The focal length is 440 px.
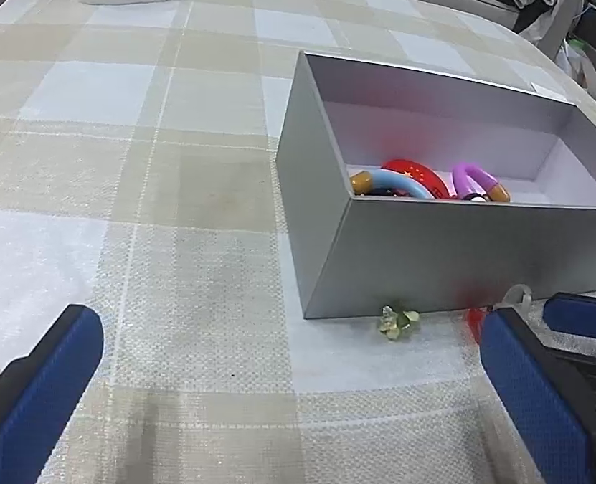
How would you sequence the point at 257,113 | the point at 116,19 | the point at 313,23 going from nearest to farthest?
the point at 257,113
the point at 116,19
the point at 313,23

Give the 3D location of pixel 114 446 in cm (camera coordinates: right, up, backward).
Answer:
(-5.6, -6.5, -11.9)

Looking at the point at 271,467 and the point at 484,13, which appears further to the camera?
the point at 484,13

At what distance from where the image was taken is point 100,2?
33.5 cm

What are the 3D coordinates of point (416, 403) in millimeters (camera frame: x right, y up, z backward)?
(43, -60, -152)

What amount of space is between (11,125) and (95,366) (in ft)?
0.575

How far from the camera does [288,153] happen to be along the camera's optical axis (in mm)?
197

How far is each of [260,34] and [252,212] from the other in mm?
214

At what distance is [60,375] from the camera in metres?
0.086

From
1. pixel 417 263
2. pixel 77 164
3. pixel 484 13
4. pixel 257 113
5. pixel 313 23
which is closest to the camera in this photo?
pixel 417 263

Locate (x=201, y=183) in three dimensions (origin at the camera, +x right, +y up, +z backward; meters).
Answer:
(-0.046, 0.028, -0.207)

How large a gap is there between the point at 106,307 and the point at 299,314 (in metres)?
0.073

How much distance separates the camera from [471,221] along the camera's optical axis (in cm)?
13.9

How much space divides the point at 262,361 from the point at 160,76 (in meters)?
0.204

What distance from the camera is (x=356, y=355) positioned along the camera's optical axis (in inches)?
6.39

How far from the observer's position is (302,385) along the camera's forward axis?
0.149 m

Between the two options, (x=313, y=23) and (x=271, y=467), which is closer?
(x=271, y=467)

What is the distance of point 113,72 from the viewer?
10.19 inches

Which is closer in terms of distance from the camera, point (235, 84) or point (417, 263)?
point (417, 263)

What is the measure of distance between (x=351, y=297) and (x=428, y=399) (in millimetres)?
50

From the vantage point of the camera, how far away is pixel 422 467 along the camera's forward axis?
0.443ft

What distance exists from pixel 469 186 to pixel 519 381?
125 mm

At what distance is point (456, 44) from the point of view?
437 mm
